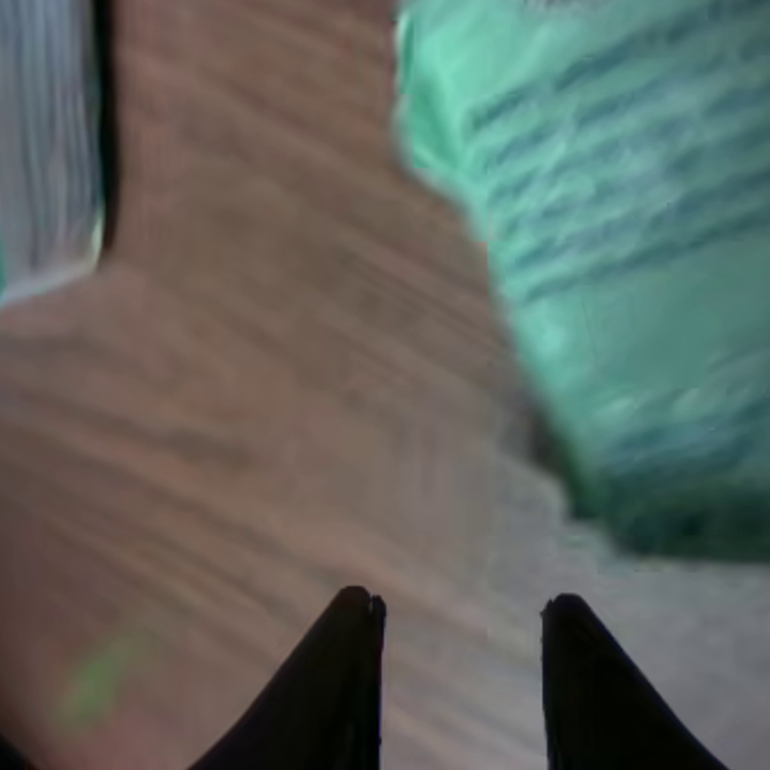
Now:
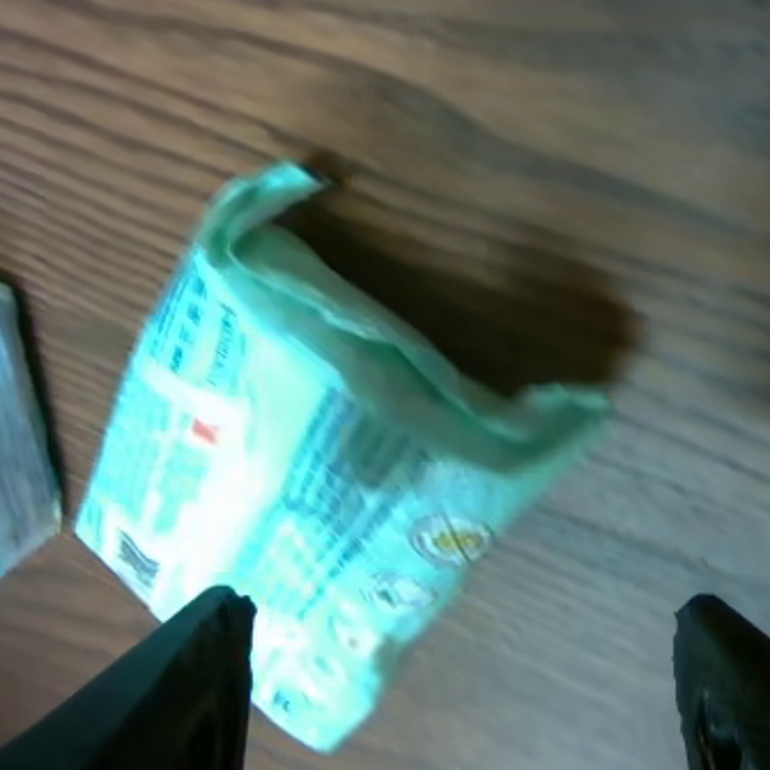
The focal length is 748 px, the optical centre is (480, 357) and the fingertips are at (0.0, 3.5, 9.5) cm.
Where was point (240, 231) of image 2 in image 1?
out of view
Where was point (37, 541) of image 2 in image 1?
[63, 277]
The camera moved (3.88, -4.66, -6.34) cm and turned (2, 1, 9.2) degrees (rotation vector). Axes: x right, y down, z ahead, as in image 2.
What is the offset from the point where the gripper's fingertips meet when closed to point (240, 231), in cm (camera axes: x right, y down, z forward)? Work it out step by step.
Match in image 1: out of view, so can't triangulate
Depth by eye ~ 11.3 cm
Right of the camera = (x - centre x) * depth / focal length = (240 - 480) * 11.3 / 748 = -3.6 cm
Down from the camera = (y - centre y) * depth / focal length = (231 - 357) * 11.3 / 748 = -1.9 cm
Offset = (right, down, depth) - fingertips = (-3.6, -1.9, 11.3) - (0.0, 3.5, 9.5) = (-3.6, -5.4, 1.8) cm
Would the fingertips close on that exact spot? no
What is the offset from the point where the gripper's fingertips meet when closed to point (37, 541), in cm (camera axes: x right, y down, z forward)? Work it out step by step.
Match in image 1: (63, 277)
Lens distortion: small
Corrected for the turn = (63, 277) rotated by (-2, -1, -9.2) degrees = (41, 372)
Disparity in y = 372 - 541 = -169 px
Pixels from centre = 372 - 357 = 15 px
Depth = (focal length * move down - pixels from centre * move ahead) / disparity = (748 * (-4.66) - 15 * (-6.34)) / (-169) = (-3485.68 - (-95.1)) / (-169) = -3390.58 / (-169) = 20.1 cm
Right of the camera = (x - centre x) * depth / focal length = (37 - 480) * 20.1 / 748 = -11.9 cm
Down from the camera = (y - centre y) * depth / focal length = (541 - 357) * 20.1 / 748 = 4.9 cm
Offset = (right, down, depth) - fingertips = (-11.9, 4.9, 20.1) - (0.0, 3.5, 9.5) = (-11.9, 1.4, 10.6) cm
Would the fingertips close on that exact spot? no
